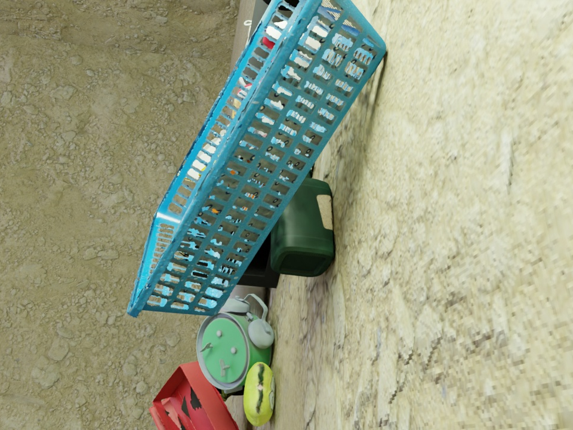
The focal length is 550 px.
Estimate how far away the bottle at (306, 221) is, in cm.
60.2
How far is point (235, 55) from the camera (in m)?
0.683
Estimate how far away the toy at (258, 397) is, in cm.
82.2
